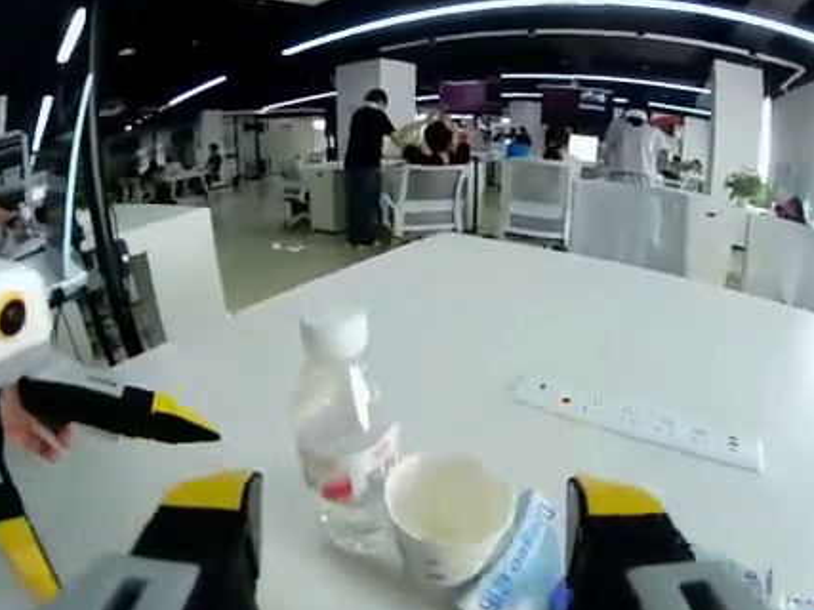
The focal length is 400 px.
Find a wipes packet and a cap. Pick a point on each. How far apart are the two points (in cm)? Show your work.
Wipes packet: at (508, 603), depth ≈ 19.0 cm
Cap: at (338, 332), depth ≈ 18.4 cm
Offset in the image plane ≈ 19.4 cm
Depth offset = 19.0 − 18.4 = 0.6 cm
Total distance = √(offset in the image plane² + depth offset²) = √(19.4² + 0.6²) = 19.4 cm
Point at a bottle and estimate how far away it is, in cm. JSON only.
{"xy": [345, 431], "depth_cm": 19.2}
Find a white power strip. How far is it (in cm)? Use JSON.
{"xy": [660, 427], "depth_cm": 33.8}
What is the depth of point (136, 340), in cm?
56.8
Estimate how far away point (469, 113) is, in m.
3.275
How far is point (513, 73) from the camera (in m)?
4.900
